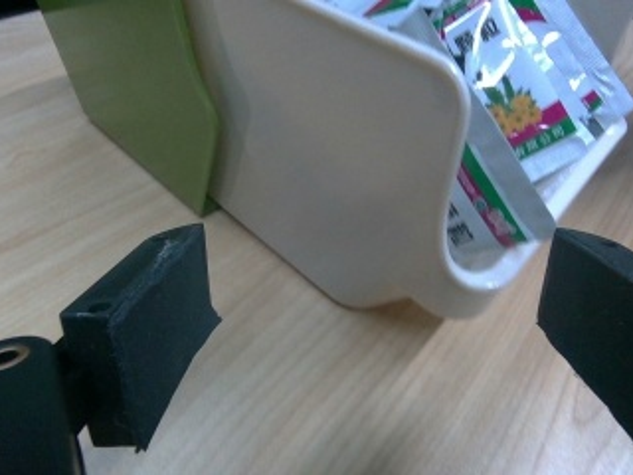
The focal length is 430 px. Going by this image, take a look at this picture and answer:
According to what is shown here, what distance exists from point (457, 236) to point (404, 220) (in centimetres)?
2.2

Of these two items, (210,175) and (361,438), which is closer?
(361,438)

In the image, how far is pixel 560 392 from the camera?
15.2cm

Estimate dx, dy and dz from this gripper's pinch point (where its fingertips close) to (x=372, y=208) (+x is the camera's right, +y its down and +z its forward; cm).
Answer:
(0.1, -1.6, 1.0)

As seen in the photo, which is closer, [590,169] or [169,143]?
[590,169]

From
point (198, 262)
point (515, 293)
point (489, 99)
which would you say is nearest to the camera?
point (198, 262)

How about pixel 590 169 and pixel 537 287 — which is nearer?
pixel 590 169

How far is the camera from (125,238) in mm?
200

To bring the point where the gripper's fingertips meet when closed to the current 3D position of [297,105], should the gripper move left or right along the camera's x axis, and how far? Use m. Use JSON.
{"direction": "left", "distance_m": 0.020}

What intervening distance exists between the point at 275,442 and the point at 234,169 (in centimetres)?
10.1

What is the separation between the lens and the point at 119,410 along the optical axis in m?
0.071

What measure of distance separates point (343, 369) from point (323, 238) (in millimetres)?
49

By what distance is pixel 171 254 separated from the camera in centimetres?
8.7

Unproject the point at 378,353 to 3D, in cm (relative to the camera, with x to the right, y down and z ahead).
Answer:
(2.4, 4.4, 16.3)

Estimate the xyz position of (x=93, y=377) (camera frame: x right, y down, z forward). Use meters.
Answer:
(-0.035, 0.022, 0.069)

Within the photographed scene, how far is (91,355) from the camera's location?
0.223 feet

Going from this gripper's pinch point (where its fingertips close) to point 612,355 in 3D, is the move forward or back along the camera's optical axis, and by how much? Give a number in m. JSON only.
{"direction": "back", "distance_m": 0.046}

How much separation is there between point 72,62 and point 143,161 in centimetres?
6.3

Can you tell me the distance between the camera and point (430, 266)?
0.384 ft

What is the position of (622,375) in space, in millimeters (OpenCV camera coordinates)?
(48, 22, 65)

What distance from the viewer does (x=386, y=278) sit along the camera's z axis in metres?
0.139

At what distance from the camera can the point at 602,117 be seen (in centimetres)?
17.0

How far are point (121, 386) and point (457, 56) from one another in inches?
5.84

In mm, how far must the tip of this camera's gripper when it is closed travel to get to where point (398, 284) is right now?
26

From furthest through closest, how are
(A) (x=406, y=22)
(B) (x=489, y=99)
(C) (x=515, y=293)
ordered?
(C) (x=515, y=293), (B) (x=489, y=99), (A) (x=406, y=22)

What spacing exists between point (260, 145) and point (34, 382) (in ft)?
0.342

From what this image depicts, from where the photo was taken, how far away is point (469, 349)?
164mm
